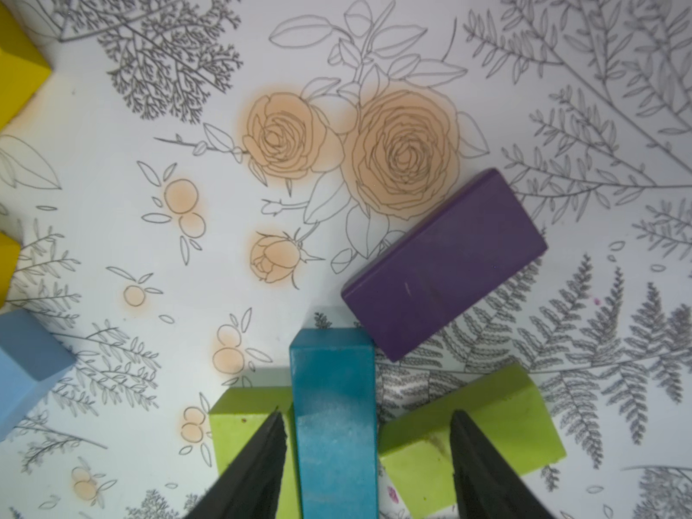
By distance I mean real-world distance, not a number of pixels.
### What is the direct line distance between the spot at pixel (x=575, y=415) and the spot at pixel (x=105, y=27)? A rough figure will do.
0.21 meters

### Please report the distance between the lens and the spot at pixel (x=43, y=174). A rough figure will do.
0.11 meters

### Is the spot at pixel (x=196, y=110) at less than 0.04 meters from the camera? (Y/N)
N

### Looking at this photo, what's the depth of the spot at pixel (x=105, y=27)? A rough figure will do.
0.10 meters

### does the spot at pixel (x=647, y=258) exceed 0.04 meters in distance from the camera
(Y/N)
Y

